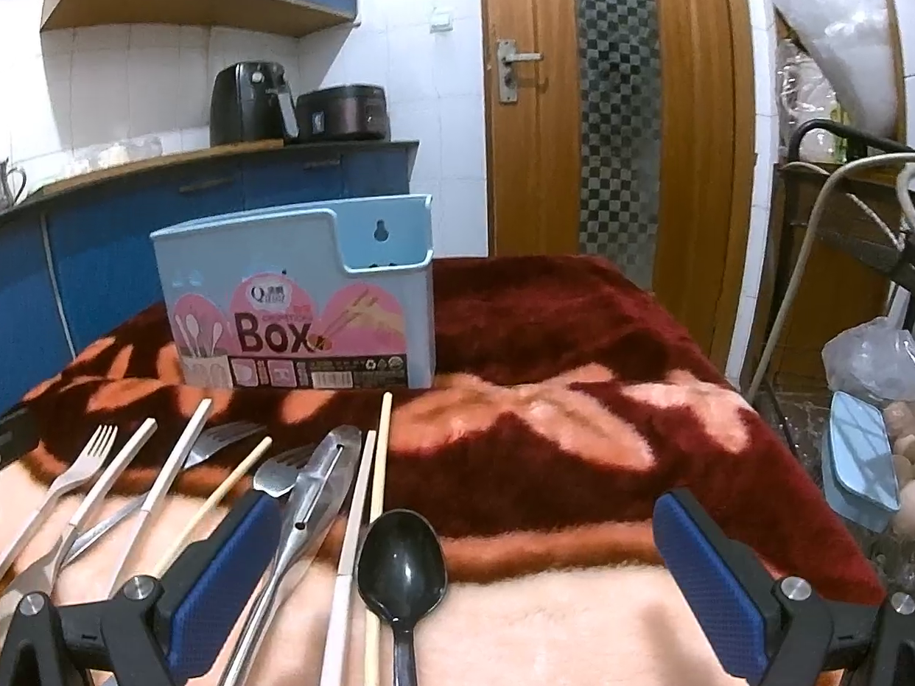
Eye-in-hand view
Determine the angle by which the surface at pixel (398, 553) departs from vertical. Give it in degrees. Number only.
70
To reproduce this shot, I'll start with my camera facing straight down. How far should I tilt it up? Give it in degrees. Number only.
66
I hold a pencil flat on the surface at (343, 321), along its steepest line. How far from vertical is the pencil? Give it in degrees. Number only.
1
